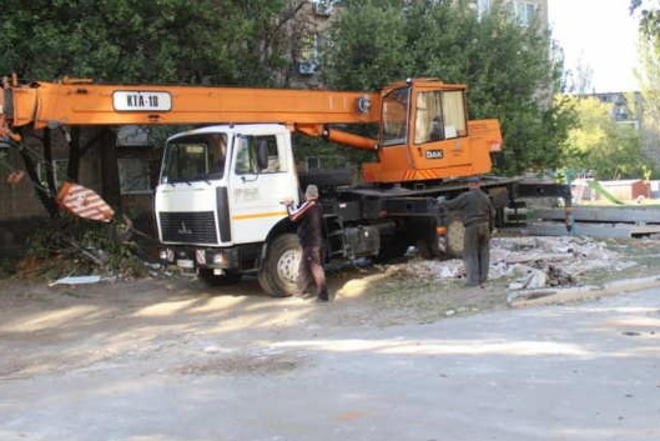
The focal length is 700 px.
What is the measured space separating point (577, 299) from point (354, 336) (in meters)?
3.76

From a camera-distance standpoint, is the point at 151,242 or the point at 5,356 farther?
the point at 151,242

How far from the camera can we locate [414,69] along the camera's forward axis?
1928 cm

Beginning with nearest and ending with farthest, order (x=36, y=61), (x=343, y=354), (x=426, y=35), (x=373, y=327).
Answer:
(x=343, y=354), (x=373, y=327), (x=36, y=61), (x=426, y=35)

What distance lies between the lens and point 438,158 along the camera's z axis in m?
13.9

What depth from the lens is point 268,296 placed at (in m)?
11.7

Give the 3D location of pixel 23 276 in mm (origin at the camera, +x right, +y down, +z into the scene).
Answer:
(-6154, 1130, 14587)

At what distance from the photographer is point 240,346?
27.7 feet

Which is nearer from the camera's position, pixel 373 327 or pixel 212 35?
pixel 373 327

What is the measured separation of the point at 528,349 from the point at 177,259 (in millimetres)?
6362

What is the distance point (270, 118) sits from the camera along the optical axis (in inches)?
486

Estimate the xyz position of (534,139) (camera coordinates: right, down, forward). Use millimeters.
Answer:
(6113, -2424, 20679)

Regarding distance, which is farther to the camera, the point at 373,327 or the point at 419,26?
the point at 419,26

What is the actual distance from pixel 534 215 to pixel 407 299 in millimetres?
11811

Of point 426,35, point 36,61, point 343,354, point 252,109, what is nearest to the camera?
point 343,354

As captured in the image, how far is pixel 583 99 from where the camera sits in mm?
64051

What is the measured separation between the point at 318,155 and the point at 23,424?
13724 mm

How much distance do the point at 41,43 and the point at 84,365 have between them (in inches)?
365

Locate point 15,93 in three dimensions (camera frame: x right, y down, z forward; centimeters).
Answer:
(-451, -183, 1043)

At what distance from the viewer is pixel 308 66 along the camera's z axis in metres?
21.3

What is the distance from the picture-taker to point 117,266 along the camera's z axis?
1454 cm

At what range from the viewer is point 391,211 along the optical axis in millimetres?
13032

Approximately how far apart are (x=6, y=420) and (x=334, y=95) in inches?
357
